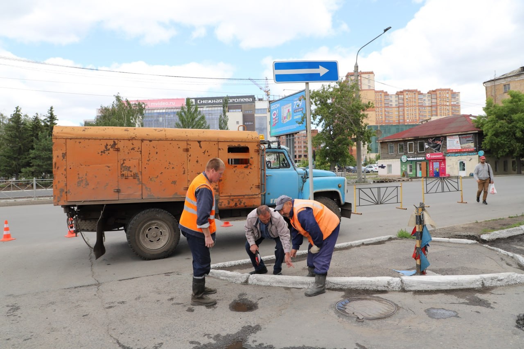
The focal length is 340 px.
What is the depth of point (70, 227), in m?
6.566
